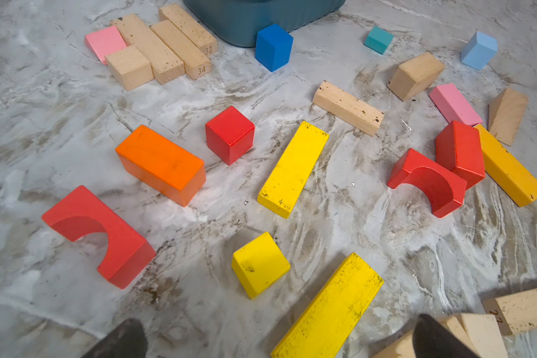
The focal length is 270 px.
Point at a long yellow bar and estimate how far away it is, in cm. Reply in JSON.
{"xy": [513, 178], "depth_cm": 26.9}
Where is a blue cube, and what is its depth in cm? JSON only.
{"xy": [274, 40], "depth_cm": 27.7}
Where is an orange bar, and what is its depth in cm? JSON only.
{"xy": [155, 160], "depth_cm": 19.1}
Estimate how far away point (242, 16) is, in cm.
26.6
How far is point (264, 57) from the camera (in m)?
0.29
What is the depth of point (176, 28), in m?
0.28
